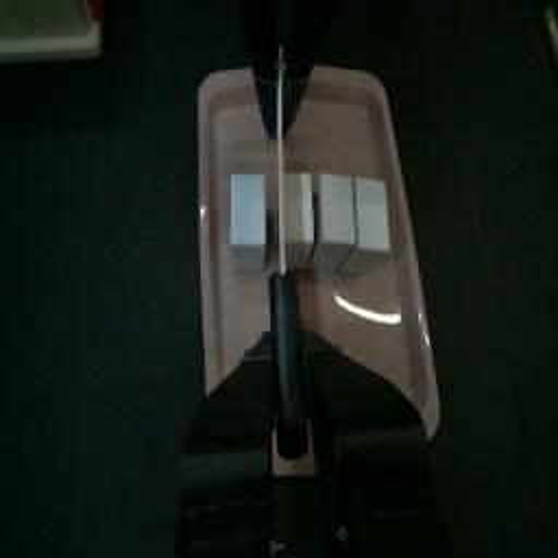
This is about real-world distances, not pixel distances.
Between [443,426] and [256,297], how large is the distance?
140 millimetres

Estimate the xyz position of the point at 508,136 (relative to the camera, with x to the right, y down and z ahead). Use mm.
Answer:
(189, -90, 280)

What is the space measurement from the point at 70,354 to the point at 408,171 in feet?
0.841

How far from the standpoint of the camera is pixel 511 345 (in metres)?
0.242

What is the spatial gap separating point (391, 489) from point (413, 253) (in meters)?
0.187

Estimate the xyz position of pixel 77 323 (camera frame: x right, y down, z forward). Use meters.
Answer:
(-0.129, 0.020, 0.216)

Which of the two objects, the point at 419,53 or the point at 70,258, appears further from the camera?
the point at 419,53

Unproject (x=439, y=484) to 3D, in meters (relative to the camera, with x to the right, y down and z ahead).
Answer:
(0.102, 0.098, 0.217)

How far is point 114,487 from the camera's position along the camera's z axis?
0.199 metres

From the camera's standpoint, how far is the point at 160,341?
8.61 inches

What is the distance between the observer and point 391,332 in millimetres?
235

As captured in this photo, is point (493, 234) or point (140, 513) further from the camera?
point (493, 234)

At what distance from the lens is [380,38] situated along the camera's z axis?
11.35 inches

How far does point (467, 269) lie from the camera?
0.825 ft

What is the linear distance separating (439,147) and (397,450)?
0.249 m

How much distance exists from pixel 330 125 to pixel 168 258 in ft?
0.469

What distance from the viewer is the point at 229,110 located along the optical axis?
25.7 centimetres

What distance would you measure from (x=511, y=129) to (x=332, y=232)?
0.642 feet

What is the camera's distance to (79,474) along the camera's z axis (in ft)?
0.651

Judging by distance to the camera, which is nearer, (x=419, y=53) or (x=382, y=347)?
(x=382, y=347)

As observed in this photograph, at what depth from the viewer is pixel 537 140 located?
282 mm
